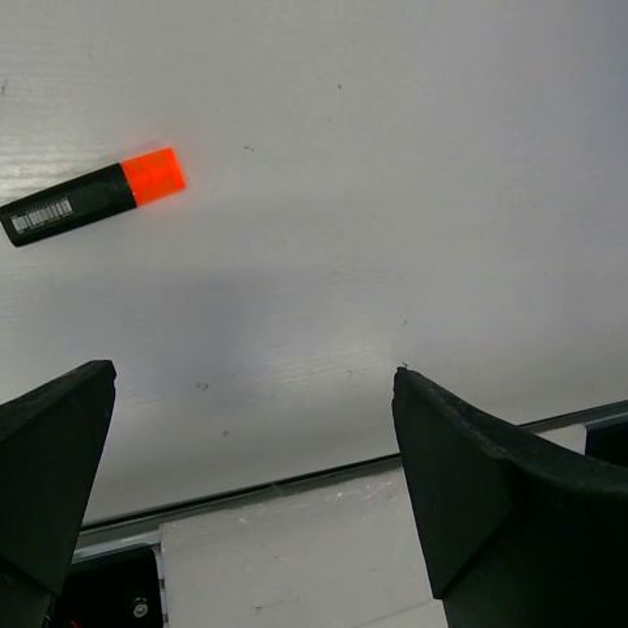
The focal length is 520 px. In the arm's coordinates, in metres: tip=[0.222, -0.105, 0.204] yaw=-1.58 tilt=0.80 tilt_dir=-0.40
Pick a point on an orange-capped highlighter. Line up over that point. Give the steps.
Orange-capped highlighter: at (123, 186)
Where the gripper would land: (151, 299)
Error right in the picture ≈ -0.017 m
Error up in the picture ≈ 0.069 m
Picture right, in the arm's axes = (cos(yaw), sin(yaw)) = (cos(-1.58), sin(-1.58)) = (-0.009, -1.000)
Picture up, in the arm's axes = (-sin(yaw), cos(yaw)) = (1.000, -0.009)
Move = error right × picture right + error up × picture up = -0.017 × (-0.009, -1.000) + 0.069 × (1.000, -0.009) = (0.069, 0.016) m
New position = tip + move = (0.222, -0.105) + (0.069, 0.016) = (0.291, -0.089) m
Length of the move = √(0.069² + 0.016²) = 0.071 m
Already lined up (within 0.02 m)? 0.071 ≥ 0.02, so no
